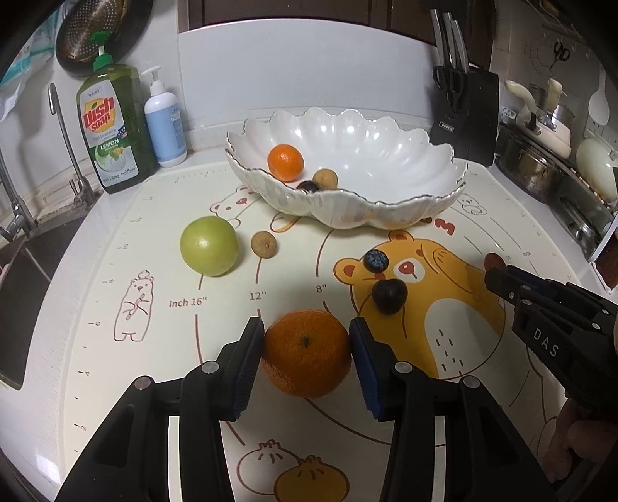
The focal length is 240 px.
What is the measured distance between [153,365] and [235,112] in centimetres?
42.3

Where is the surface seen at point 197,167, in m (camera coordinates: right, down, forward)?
(-0.174, -0.153, 0.331)

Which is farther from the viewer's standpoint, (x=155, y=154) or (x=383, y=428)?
(x=155, y=154)

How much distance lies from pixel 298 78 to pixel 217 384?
1.520 feet

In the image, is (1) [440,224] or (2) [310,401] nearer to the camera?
(2) [310,401]

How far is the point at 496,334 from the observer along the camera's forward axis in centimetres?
15.3

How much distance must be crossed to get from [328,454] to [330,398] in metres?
0.04

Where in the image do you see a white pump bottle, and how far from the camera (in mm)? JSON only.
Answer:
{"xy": [164, 120], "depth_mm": 279}

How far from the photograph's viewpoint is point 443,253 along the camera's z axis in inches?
8.54

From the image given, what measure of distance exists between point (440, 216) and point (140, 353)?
34.2 cm

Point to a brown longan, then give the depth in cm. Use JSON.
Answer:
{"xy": [325, 178], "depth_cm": 24.9}

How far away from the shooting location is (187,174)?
32.0 cm

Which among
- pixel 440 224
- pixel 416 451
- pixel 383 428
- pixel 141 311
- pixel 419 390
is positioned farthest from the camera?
pixel 440 224

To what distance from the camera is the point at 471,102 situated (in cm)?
28.5

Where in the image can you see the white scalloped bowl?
(386, 201)

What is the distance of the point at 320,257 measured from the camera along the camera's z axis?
208 millimetres

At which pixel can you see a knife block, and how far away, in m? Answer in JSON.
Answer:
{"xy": [467, 116], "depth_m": 0.310}

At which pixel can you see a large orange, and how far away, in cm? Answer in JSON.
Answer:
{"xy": [307, 353], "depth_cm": 9.8}

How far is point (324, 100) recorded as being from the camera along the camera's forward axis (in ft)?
1.25

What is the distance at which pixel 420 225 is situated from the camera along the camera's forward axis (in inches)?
9.66

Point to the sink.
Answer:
(23, 263)

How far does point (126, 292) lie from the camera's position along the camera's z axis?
175 mm

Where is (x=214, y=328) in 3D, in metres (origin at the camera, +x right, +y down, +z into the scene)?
(-0.067, 0.049, 0.160)
